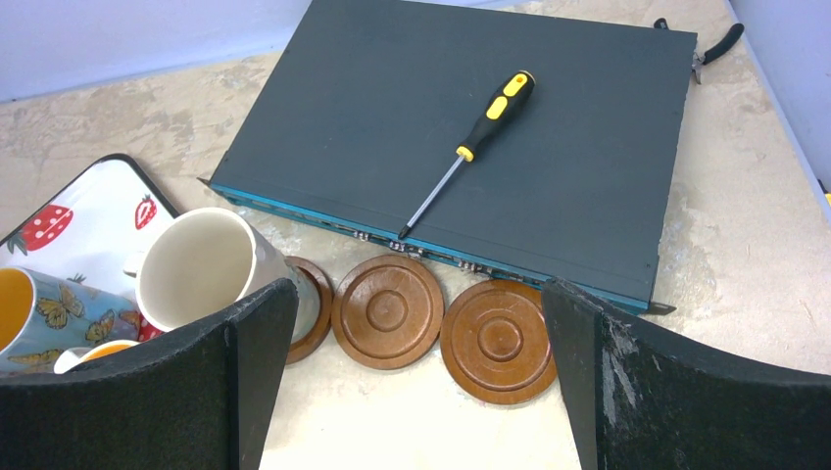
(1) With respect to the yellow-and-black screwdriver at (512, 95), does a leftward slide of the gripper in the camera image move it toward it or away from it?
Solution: away from it
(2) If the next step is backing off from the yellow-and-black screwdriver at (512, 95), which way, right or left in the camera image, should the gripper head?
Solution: left
